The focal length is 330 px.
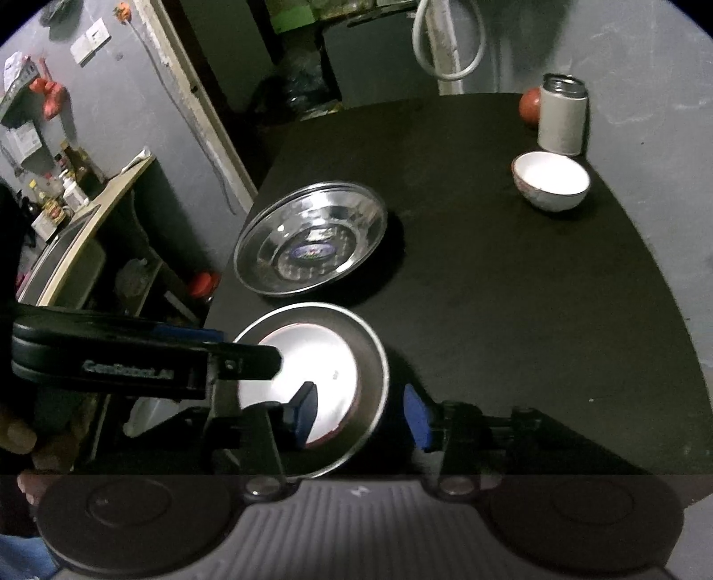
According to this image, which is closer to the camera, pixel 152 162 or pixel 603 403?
pixel 603 403

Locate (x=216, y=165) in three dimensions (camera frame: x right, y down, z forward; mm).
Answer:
(-479, -469, 934)

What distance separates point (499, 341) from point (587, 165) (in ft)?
1.00

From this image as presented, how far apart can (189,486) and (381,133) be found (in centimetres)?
53.8

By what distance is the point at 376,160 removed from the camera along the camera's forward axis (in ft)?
1.41

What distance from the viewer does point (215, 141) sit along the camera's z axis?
87.2 cm

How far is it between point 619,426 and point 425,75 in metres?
1.23

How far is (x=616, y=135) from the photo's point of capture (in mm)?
255

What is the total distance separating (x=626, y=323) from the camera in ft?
0.69

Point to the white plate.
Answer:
(321,357)

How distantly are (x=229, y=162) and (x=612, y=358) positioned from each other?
110.1cm

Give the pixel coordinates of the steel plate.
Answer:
(374, 344)

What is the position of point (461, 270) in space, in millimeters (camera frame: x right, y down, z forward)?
(88, -34, 285)

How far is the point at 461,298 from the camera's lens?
268 mm

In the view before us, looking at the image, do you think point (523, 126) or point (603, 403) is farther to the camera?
point (523, 126)

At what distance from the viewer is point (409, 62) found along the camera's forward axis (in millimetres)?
921

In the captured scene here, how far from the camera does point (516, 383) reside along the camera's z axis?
0.705 feet

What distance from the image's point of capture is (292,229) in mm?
359
